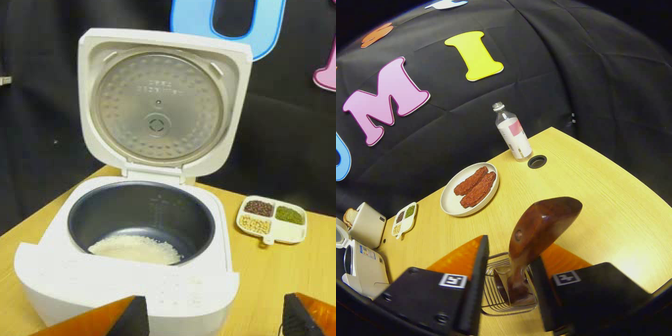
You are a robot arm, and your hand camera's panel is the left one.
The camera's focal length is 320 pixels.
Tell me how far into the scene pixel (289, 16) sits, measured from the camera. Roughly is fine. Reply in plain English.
Its depth is about 602 millimeters.
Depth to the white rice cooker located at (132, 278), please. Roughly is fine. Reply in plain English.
Looks like 270 millimeters.
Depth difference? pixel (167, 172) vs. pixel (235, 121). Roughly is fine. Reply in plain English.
Pixel (167, 172) is farther by 68 millimeters.
